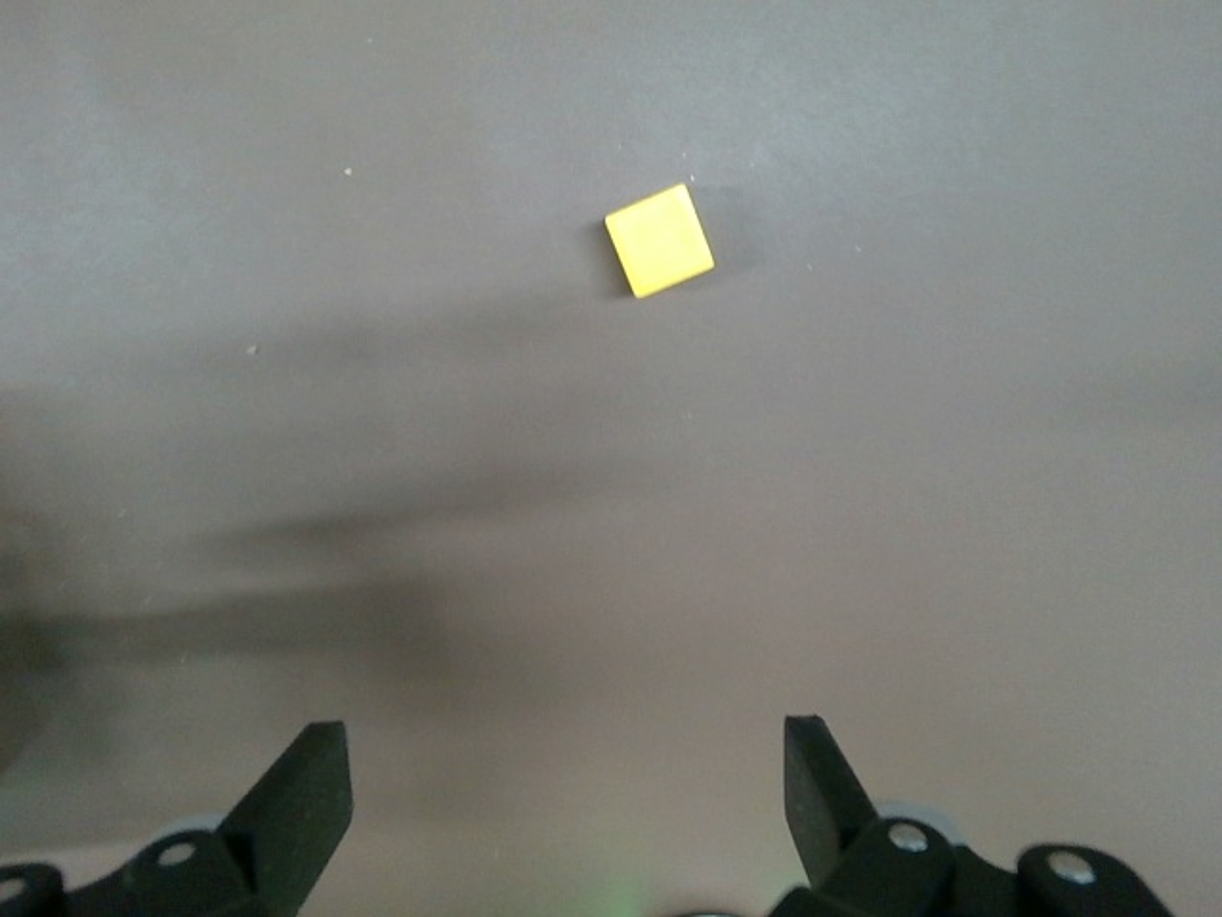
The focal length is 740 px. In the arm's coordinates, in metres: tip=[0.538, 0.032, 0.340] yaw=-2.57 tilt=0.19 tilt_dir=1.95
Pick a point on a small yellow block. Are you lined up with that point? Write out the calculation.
Small yellow block: at (659, 239)
Where the gripper would land: (613, 393)
Gap right in the picture ≈ 0.030 m
Gap up in the picture ≈ 0.098 m
Picture right, in the arm's axes = (cos(yaw), sin(yaw)) = (cos(-2.57), sin(-2.57)) = (-0.841, -0.541)
Picture up, in the arm's axes = (-sin(yaw), cos(yaw)) = (0.541, -0.841)
Move = gap right × picture right + gap up × picture up = 0.030 × (-0.841, -0.541) + 0.098 × (0.541, -0.841) = (0.028, -0.099) m
New position = tip + move = (0.538, 0.032) + (0.028, -0.099) = (0.566, -0.067) m
Length of the move = √(0.028² + (-0.099)²) = 0.103 m
Lined up (within 0.02 m)? 0.103 ≥ 0.02, so no
